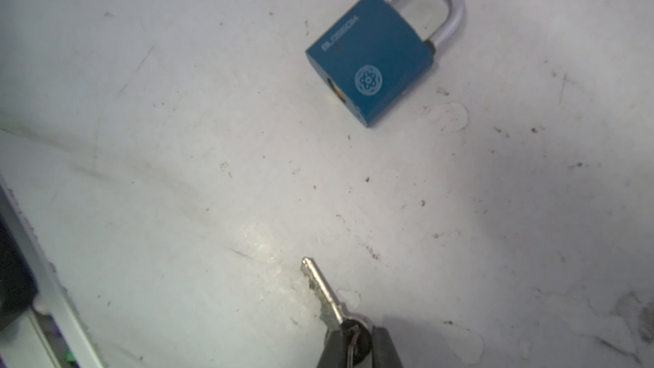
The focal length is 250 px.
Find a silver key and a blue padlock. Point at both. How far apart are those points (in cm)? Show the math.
Silver key: at (323, 291), depth ~ 10.3 cm
Blue padlock: at (369, 60), depth ~ 9.5 cm
Gap across the image ~ 8.6 cm
Depth gap = 10.3 - 9.5 = 0.8 cm
Total distance = sqrt(gap across the image**2 + depth gap**2) = sqrt(8.6**2 + 0.8**2) = 8.6 cm
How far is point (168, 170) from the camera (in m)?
0.112
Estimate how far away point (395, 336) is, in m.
0.100
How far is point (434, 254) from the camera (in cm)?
10.1
